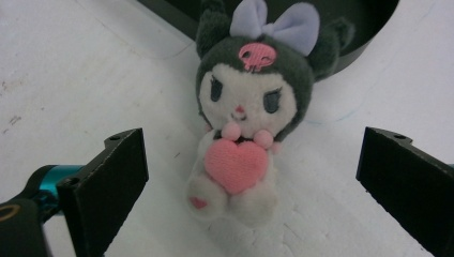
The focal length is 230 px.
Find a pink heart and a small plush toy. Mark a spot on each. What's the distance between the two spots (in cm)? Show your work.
Pink heart: pixel (236, 162), depth ≈ 10.7 cm
Small plush toy: pixel (266, 60), depth ≈ 11.3 cm
Gap in the image plane ≈ 5.1 cm
Depth gap = 11.3 - 10.7 = 0.6 cm
Distance = sqrt(gap in the image plane^2 + depth gap^2) = sqrt(5.1^2 + 0.6^2) = 5.1 cm
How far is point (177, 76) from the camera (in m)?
0.18
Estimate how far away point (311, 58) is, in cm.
13.2
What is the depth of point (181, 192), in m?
0.16
